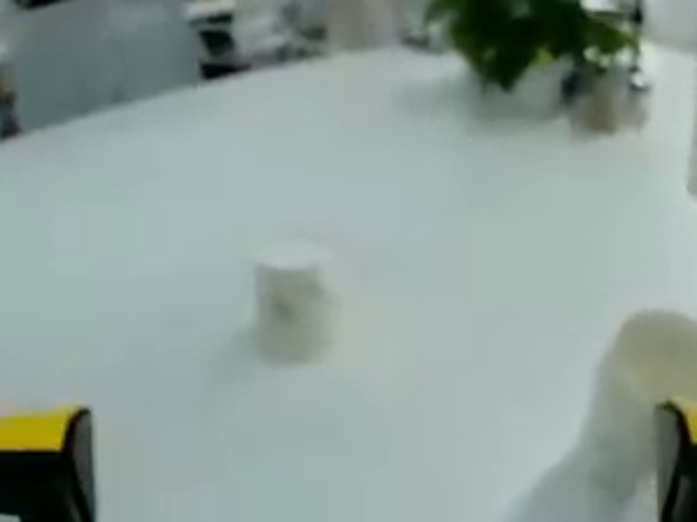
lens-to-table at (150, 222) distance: 55.7 centimetres
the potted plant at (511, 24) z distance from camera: 69.6 centimetres
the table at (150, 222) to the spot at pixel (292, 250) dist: 28.1 centimetres
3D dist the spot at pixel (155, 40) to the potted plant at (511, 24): 79.5 centimetres
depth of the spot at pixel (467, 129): 77.4 centimetres
